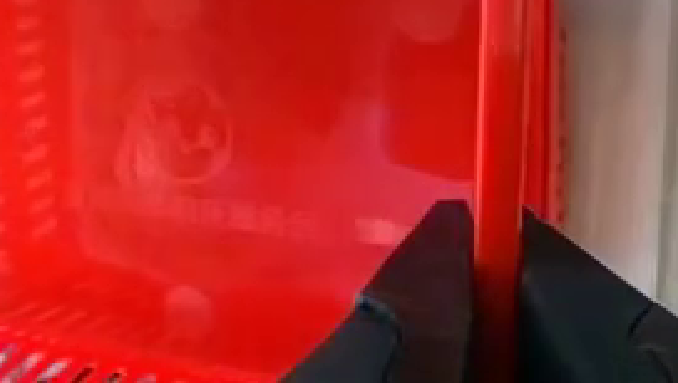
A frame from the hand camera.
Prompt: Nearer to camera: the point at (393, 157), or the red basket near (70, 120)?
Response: the point at (393, 157)

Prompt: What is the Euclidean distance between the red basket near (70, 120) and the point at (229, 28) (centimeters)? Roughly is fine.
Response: 5 centimeters

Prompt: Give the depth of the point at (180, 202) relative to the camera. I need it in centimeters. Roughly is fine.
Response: 19 centimeters

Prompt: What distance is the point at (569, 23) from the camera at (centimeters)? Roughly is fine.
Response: 27 centimeters

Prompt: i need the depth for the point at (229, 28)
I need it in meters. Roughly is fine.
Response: 0.18 meters

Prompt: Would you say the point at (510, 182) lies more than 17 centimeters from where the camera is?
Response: no

